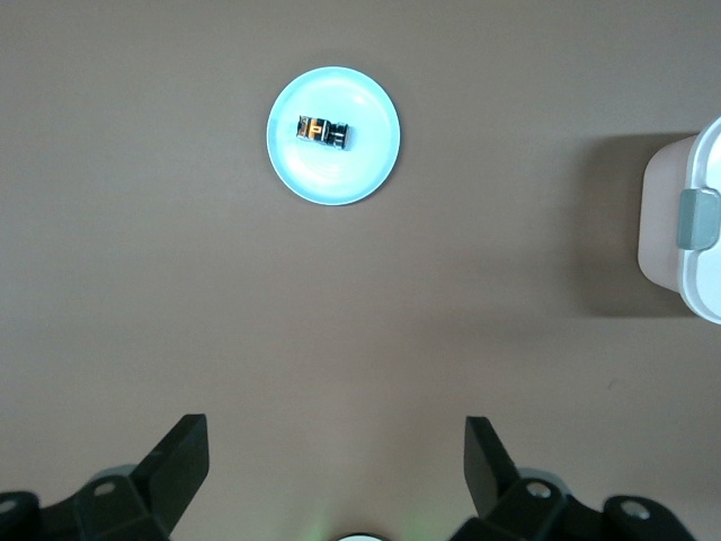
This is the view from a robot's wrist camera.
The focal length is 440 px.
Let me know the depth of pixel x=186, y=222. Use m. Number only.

0.65

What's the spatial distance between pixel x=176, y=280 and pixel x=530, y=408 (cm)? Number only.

57

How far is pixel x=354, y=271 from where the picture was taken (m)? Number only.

0.65

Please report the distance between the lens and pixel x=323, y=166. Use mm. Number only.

618

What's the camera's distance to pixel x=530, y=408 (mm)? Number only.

665

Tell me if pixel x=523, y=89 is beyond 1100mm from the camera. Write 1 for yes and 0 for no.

0

